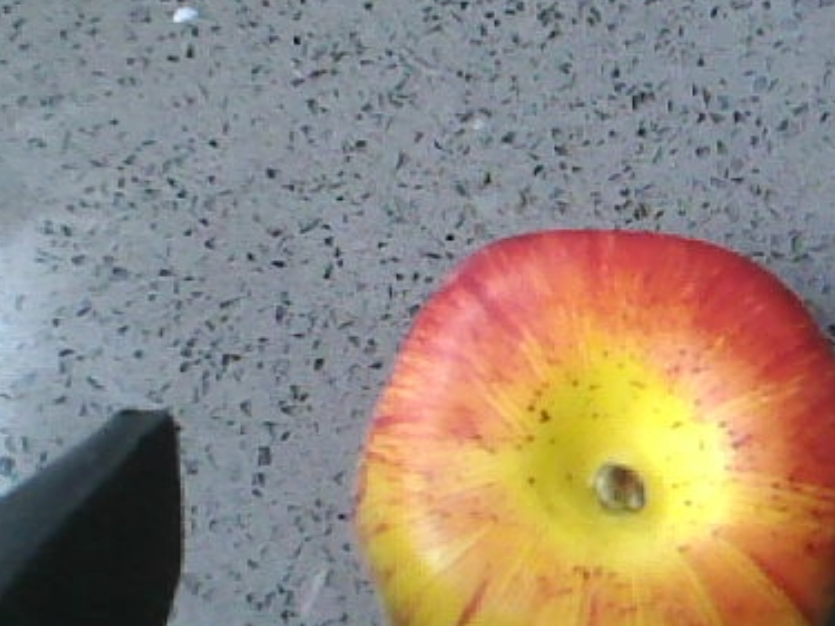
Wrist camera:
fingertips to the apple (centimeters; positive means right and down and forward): 1.2, 1.0, -0.2
